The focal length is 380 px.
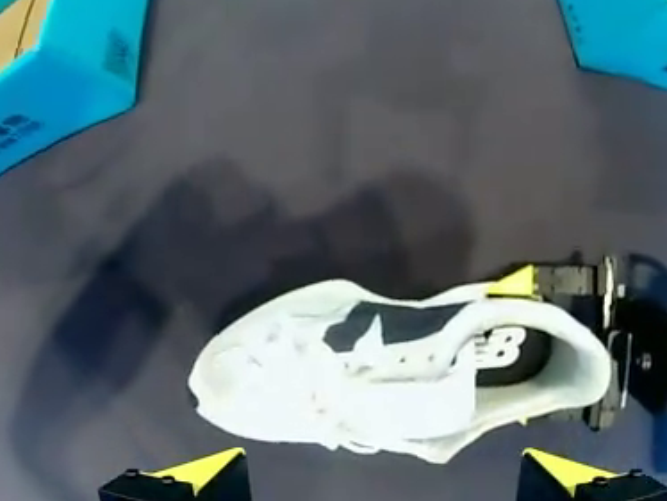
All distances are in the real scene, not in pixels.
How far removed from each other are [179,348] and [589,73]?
454 millimetres

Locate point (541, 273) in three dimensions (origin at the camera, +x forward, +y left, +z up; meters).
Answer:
(0.233, -0.143, -0.012)

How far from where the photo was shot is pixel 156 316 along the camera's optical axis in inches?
11.92

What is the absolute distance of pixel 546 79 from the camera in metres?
0.276

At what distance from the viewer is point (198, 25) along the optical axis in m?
0.293

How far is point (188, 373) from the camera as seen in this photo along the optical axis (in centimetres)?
30.3

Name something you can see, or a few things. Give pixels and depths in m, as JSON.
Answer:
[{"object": "shoe", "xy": [389, 368], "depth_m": 0.197}]

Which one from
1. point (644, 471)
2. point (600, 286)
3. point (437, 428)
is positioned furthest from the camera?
point (644, 471)

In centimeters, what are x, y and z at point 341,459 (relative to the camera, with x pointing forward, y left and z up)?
(29.6, -0.3, -18.2)

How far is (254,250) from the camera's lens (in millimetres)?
296

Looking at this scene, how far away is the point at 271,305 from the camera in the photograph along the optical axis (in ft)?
0.926

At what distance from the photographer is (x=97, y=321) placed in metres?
0.307

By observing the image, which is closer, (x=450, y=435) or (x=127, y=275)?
(x=450, y=435)

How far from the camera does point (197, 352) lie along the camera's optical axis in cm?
30.1

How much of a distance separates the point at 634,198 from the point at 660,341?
18.1cm

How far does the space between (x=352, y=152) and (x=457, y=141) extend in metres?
0.084

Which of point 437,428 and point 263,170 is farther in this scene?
point 263,170
